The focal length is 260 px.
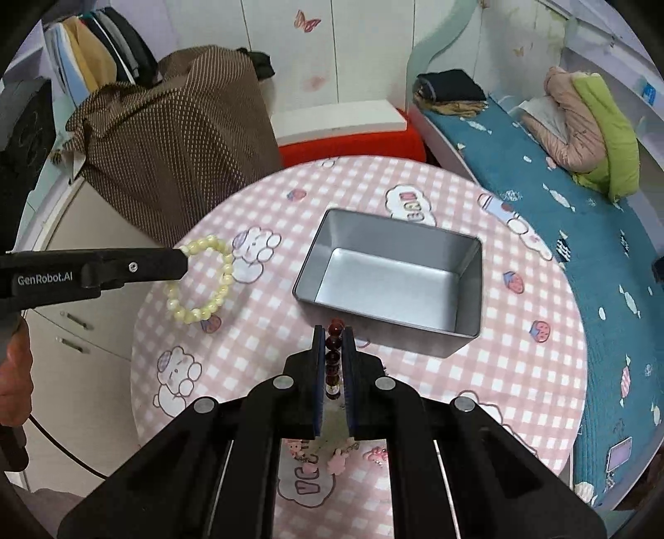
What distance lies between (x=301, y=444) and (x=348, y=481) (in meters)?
0.055

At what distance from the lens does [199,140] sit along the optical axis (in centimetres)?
51.4

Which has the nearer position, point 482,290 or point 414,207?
point 482,290

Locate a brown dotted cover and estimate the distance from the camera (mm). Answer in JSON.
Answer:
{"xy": [174, 137], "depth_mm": 489}

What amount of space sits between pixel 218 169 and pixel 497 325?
681 millimetres

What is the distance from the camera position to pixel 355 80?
1.053 m

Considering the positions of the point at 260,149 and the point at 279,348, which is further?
the point at 260,149

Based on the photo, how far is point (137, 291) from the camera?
28.17 inches

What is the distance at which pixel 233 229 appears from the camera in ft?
1.060

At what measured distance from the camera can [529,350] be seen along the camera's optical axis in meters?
0.202

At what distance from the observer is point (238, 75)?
60.5 cm

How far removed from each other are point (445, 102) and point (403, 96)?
315mm

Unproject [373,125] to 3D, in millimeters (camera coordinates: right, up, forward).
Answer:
(186, 642, 1007)

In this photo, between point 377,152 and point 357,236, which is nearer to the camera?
point 357,236

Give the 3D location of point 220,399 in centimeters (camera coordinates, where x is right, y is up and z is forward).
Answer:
(-11.0, -12.8, 21.4)

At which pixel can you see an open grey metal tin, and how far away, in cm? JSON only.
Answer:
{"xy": [469, 285], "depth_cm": 21.0}

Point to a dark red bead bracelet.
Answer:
(333, 353)

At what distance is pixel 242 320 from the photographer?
25.6 centimetres

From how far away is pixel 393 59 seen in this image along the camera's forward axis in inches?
37.30

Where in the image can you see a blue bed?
(581, 216)

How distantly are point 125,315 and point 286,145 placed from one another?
931mm
